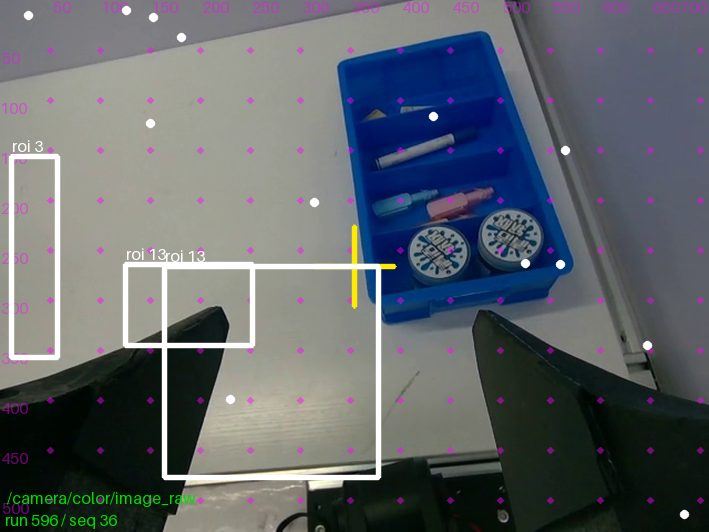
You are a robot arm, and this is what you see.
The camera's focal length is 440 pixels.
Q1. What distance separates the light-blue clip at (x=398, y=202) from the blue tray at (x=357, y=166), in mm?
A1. 79mm

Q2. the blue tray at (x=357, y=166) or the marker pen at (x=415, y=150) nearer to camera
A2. the blue tray

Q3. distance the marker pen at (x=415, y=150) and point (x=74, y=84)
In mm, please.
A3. 639mm

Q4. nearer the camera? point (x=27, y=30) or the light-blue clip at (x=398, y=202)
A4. the light-blue clip at (x=398, y=202)

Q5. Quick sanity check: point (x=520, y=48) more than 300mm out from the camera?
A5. yes

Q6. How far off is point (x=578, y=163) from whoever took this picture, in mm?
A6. 581mm

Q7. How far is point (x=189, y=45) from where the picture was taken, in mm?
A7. 763mm

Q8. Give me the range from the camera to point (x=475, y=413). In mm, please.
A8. 449mm

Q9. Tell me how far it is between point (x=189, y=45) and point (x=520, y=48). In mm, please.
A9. 559mm

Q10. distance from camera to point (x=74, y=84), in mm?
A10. 766mm

